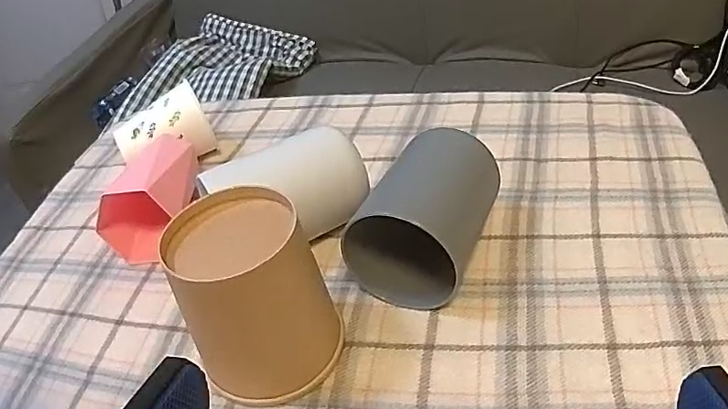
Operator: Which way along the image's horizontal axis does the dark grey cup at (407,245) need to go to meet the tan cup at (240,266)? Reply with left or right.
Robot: Left.
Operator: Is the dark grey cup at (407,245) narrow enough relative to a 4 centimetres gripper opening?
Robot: No.
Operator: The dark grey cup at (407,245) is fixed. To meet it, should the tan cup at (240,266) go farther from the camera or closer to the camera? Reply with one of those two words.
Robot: Farther.
